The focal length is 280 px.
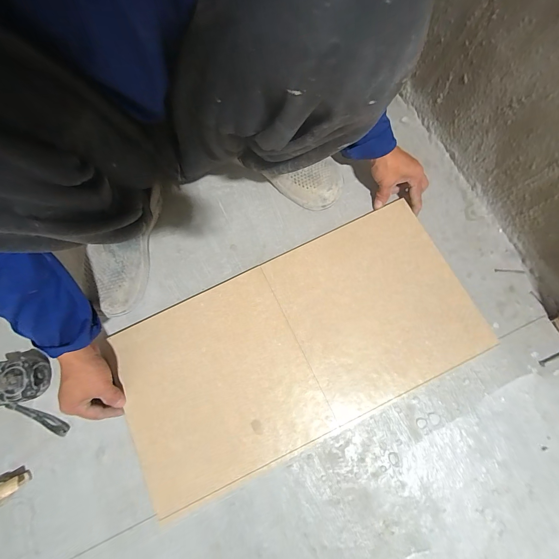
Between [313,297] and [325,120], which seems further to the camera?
[313,297]

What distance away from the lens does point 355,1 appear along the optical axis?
126 mm

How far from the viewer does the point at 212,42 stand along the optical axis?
17.2 cm

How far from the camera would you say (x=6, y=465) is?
43.7 cm

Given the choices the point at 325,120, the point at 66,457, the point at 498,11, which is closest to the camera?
the point at 325,120

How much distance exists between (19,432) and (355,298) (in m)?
0.599

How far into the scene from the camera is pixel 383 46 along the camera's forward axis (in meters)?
0.143

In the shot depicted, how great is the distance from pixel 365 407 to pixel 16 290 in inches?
19.40

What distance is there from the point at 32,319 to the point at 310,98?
39.6 centimetres

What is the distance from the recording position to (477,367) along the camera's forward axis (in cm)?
45.9

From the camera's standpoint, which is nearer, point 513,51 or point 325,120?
point 325,120

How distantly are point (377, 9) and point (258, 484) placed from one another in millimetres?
538

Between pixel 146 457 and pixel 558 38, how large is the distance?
2.585 feet

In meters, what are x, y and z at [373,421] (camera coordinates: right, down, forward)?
(0.148, 0.224, 0.438)

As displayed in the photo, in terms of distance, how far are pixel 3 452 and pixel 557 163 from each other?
94.5 cm

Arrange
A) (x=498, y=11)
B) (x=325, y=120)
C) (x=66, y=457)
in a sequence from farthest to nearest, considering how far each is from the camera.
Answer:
(x=66, y=457), (x=498, y=11), (x=325, y=120)

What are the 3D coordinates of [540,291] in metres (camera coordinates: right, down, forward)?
(0.450, 0.020, 0.479)

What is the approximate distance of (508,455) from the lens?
42.4 cm

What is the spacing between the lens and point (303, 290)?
1.599 ft

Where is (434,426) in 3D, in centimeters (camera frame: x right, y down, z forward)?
(24.5, 23.2, 43.8)

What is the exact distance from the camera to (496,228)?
51.2 cm

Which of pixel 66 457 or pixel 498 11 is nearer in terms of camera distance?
pixel 498 11

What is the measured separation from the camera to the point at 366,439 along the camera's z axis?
43.3 centimetres
